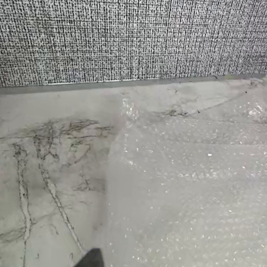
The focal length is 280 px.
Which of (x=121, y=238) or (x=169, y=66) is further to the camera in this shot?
(x=169, y=66)

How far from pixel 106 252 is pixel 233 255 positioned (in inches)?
5.97

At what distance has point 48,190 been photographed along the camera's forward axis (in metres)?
0.394

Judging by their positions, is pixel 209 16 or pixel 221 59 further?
pixel 221 59

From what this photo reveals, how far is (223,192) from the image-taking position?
393mm

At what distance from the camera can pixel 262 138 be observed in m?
0.441

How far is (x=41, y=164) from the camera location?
0.413 meters

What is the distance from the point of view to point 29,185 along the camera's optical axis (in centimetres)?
39.8

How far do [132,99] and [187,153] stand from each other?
4.91 inches

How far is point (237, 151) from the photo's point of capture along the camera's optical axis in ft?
1.403

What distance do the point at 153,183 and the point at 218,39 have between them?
0.269m

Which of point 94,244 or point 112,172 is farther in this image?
point 112,172

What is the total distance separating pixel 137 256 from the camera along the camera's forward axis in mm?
352

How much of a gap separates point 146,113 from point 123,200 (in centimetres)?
13.6

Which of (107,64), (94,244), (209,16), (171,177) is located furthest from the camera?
(107,64)

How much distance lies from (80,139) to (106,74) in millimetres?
133

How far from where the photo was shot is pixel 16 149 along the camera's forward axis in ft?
1.389

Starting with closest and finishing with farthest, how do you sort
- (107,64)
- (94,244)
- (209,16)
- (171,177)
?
(94,244) < (171,177) < (209,16) < (107,64)

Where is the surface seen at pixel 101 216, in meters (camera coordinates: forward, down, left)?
(0.378, 0.093, 0.033)

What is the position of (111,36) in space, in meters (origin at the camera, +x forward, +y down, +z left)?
(0.462, -0.146, 0.031)

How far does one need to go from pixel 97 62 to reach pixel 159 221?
0.868ft

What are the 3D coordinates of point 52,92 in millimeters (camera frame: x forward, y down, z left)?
(476, -61, 116)

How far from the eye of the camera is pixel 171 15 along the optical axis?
0.441m
